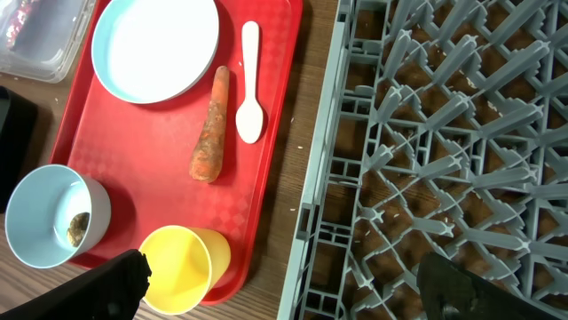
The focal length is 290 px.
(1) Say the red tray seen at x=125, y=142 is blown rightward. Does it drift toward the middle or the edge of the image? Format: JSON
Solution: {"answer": "the middle"}
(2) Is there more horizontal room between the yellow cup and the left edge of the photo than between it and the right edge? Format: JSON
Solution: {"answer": "no"}
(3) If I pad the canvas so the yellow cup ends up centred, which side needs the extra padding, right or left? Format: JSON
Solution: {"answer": "left"}
